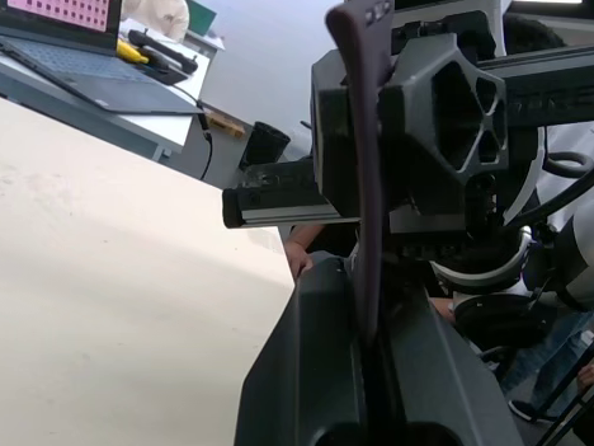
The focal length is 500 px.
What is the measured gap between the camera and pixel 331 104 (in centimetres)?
7.1

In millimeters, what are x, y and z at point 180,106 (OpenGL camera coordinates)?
(-231, 230, -997)

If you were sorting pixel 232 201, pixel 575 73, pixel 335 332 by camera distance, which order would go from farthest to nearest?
pixel 232 201, pixel 575 73, pixel 335 332

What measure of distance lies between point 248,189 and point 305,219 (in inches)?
0.67

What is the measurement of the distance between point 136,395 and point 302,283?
8.81 inches

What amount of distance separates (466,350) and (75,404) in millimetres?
233

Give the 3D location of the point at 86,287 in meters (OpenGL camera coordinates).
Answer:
(-0.138, -0.043, -0.330)

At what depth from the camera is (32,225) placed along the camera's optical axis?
36.4 centimetres

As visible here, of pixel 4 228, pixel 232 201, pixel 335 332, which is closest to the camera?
pixel 335 332

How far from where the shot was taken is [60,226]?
0.38 meters

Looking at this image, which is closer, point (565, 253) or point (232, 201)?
point (232, 201)

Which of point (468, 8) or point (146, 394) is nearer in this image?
point (468, 8)

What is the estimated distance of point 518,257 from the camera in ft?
0.99

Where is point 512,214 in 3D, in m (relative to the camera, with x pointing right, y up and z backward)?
(0.058, 0.002, -0.134)

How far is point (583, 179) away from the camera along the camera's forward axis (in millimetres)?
183

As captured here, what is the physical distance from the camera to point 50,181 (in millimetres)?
436

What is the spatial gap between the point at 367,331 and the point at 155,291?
317 millimetres

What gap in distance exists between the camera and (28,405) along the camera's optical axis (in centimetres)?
23.2

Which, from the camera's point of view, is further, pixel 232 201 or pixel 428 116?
pixel 232 201

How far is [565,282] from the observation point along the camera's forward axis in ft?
0.93

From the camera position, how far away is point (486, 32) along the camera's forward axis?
120 millimetres

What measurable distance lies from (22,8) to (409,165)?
3.117 feet

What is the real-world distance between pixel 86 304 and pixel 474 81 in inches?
11.60
